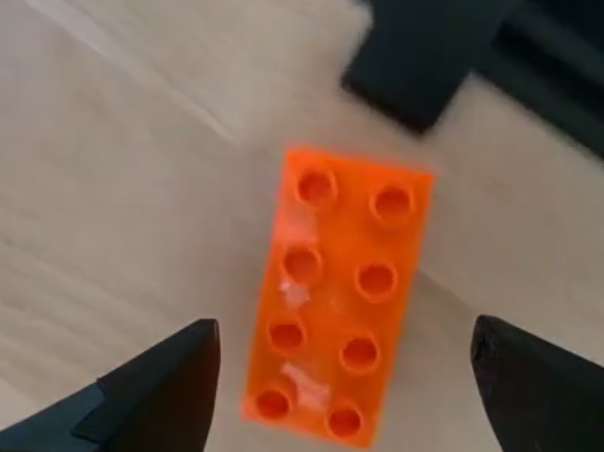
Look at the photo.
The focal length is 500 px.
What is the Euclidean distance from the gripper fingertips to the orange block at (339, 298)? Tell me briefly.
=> Roughly 1.2 cm.
